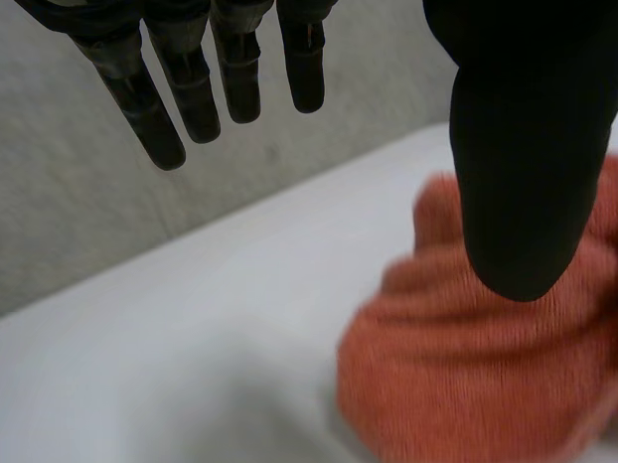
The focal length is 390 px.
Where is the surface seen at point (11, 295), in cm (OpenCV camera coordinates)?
(-38.9, 8.4, 50.6)

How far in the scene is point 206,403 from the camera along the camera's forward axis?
24.8 centimetres

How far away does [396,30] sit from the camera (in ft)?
2.715

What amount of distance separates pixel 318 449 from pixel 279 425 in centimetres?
3.0

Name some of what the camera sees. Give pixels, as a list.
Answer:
- towel (469, 383)

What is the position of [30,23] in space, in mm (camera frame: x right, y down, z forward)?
(-341, -255, 478)

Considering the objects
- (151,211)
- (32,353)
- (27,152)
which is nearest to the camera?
(32,353)

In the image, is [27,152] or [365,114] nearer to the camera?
[27,152]

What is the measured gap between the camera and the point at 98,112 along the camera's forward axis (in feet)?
1.749

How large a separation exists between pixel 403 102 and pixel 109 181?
2.058ft

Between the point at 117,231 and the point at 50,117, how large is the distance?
0.170m

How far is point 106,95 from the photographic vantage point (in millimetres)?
536

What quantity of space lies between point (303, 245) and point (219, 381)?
0.205 metres

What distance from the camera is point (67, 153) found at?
1.702 ft

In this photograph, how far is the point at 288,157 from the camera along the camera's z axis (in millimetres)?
719

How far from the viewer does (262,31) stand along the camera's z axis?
653 millimetres

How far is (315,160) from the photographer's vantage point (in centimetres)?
75.5
